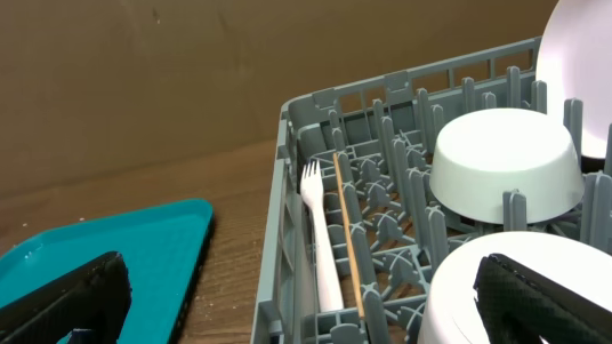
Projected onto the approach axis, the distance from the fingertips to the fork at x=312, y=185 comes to 9 inches.
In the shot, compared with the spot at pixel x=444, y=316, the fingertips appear higher.
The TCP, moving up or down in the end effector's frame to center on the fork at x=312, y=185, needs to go 5 inches down.
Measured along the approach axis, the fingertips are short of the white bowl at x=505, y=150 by 7 inches.
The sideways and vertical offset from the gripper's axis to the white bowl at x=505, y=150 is 6 inches right and 2 inches down.
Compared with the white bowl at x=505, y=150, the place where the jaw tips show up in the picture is lower.
